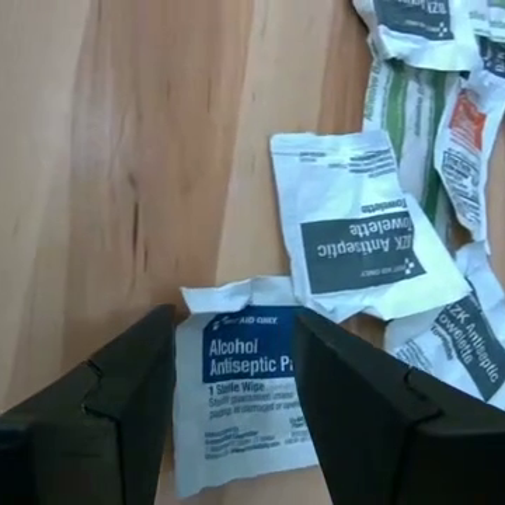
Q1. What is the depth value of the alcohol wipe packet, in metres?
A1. Its depth is about 0.107 m.

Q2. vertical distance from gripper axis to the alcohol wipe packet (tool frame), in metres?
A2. That's 0.009 m down, gripper frame.

